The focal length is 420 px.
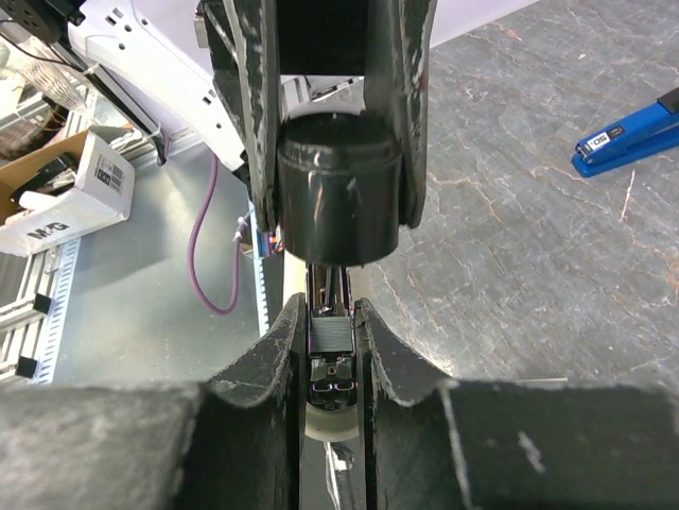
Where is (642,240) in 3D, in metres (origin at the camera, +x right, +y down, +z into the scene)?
(0.307, -0.016, 0.414)

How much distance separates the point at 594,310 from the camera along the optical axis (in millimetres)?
398

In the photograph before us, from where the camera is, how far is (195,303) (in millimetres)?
575

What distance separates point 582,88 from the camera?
1.730 feet

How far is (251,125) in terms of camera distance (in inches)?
3.61

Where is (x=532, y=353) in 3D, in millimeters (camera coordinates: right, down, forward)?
(188, 93, 400)

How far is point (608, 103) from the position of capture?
504 millimetres

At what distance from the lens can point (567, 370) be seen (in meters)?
0.382

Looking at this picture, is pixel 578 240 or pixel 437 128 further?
pixel 437 128

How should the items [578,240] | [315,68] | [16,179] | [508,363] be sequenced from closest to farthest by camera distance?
[315,68] → [508,363] → [578,240] → [16,179]

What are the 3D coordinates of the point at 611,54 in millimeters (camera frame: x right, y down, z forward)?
(358, -263, 537)

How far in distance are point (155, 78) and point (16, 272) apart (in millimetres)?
590

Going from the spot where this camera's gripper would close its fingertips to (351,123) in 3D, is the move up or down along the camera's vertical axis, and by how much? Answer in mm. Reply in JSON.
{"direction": "up", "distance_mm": 48}

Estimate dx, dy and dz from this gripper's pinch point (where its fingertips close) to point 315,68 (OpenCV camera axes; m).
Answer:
(-0.006, -0.086, 0.002)

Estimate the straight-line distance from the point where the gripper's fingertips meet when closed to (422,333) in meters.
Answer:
0.318

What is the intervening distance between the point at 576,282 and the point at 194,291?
47.5 centimetres

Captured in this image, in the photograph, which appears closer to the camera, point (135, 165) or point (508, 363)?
point (508, 363)

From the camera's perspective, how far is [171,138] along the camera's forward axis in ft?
2.593

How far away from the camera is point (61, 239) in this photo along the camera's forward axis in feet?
2.391

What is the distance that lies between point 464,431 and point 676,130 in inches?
22.43

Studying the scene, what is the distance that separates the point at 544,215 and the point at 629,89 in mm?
205

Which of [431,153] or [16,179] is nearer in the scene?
[431,153]

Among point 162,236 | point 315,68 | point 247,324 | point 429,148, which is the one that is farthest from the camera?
point 162,236

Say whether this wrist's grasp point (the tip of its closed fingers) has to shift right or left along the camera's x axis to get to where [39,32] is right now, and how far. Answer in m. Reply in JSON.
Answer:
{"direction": "left", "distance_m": 0.272}

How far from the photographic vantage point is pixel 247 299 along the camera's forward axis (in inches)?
21.57

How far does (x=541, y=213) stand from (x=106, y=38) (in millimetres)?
476

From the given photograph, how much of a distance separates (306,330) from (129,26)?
15.94 inches
